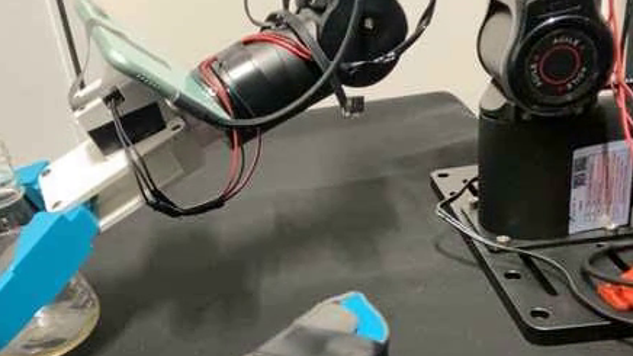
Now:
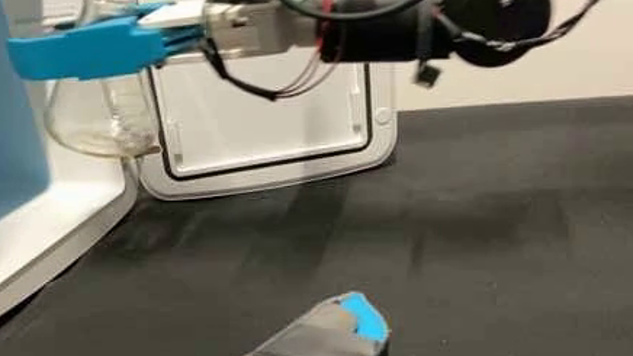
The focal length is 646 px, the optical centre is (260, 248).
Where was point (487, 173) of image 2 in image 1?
[210, 187]
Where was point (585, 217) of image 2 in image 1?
[282, 218]
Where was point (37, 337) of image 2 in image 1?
out of view
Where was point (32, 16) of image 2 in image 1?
out of view
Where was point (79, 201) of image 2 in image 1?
out of view
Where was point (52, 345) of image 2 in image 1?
out of view
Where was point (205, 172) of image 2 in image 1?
out of view
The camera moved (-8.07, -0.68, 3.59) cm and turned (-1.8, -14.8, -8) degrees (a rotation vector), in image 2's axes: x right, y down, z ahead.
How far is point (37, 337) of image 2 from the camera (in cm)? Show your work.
Match in image 1: out of view, so can't triangulate
Depth ≈ 43.9 cm
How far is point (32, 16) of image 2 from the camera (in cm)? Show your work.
Match in image 1: out of view, so can't triangulate
Depth ≈ 56.7 cm
